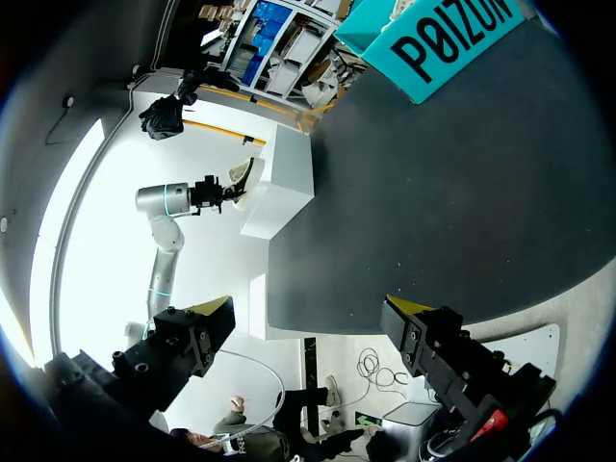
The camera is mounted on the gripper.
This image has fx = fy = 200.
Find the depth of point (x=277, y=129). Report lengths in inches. 25.5 in
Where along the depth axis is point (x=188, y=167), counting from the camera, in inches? 61.9 in
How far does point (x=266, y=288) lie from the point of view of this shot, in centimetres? 121.9 cm
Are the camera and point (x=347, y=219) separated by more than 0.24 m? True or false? True
